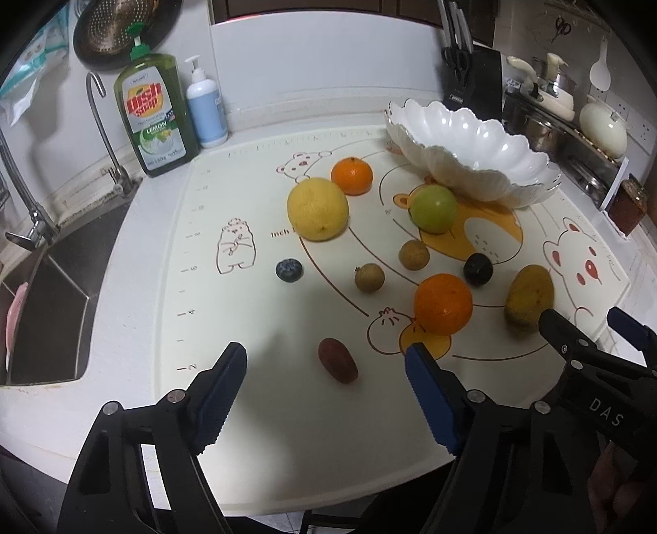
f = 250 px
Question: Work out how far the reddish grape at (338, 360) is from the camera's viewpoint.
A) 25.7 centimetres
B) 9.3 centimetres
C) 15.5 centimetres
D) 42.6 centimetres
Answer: C

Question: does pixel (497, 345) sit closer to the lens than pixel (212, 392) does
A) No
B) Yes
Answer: A

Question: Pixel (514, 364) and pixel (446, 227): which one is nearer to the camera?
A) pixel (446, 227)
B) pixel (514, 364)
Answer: B

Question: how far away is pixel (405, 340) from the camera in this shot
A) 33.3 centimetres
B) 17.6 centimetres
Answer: B

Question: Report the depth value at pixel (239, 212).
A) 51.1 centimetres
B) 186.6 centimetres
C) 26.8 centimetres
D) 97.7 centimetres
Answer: C

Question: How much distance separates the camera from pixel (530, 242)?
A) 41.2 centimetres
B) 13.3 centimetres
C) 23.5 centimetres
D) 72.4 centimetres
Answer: C

